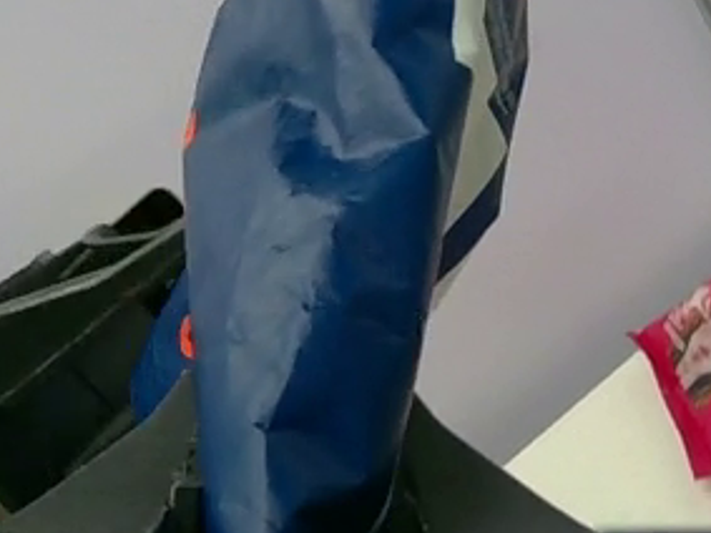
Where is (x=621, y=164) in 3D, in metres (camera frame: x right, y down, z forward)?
(0.234, -0.090, 0.880)

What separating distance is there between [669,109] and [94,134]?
0.509m

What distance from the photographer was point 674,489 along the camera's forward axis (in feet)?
2.167

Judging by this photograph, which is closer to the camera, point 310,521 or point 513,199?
point 310,521

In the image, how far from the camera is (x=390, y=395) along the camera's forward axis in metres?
0.086

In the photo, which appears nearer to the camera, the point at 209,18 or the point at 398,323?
the point at 398,323

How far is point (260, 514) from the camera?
82mm

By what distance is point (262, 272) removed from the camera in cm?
8.7

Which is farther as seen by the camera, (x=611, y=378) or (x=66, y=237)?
(x=611, y=378)

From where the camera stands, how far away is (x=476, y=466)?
0.097m

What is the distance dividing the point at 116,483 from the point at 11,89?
65.1cm

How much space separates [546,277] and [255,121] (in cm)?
78.6

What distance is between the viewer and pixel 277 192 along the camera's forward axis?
0.289ft

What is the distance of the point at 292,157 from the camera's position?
0.088 m

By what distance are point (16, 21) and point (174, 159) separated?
14.9cm

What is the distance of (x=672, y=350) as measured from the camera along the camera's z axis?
29.04 inches

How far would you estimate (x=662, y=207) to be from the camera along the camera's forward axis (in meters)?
0.899

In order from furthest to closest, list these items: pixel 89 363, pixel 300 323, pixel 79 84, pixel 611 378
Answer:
1. pixel 611 378
2. pixel 79 84
3. pixel 89 363
4. pixel 300 323

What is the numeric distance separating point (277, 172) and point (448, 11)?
0.022 meters

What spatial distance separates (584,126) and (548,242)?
0.105 m

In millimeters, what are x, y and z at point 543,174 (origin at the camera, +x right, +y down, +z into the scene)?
(160, -79, 850)

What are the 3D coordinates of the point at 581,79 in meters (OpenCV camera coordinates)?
(0.194, -0.162, 0.857)

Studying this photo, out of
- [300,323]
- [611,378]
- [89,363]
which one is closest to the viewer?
[300,323]
